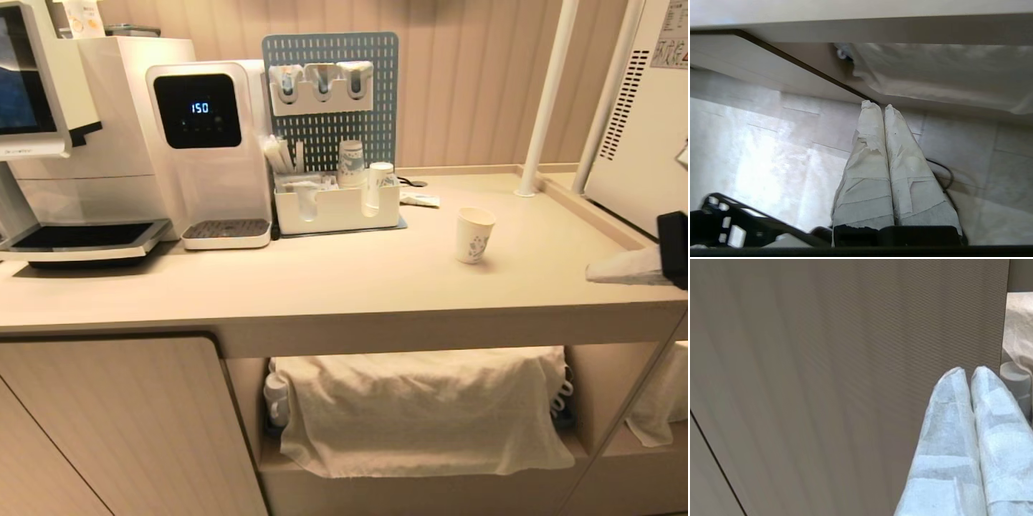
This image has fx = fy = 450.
distance from camera to the point at (821, 345)? Answer in a sentence.
Looking through the camera, the point at (821, 345) is about 22.2 inches away.
What depth would a depth sensor at the camera report for the point at (758, 288)? Answer in a sentence.
Measured from the camera, the point at (758, 288) is 20.5 inches away.
What's the range from the camera to the point at (825, 411)? Answer in a sentence.
The distance from the camera to the point at (825, 411) is 24.9 inches.
How far off is the cabinet door at (818, 416) from whoever took this picture? Tell me briefly.
The depth of the cabinet door at (818, 416) is 25.3 inches.
Relative to the point at (970, 353), how far back does the point at (720, 436) sit? Answer in a sentence.
The offset in depth of the point at (720, 436) relative to the point at (970, 353) is 5.6 inches.
the depth at the point at (880, 391)? Answer in a sentence.
From where the picture was taken, the point at (880, 391) is about 23.7 inches away.
